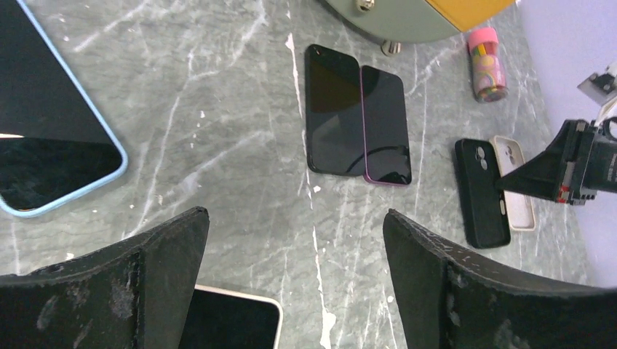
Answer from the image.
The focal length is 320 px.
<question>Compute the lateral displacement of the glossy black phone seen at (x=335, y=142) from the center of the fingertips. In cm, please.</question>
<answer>Right 3.4 centimetres.</answer>
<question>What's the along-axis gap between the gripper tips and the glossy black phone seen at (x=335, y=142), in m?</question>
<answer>0.159 metres.</answer>
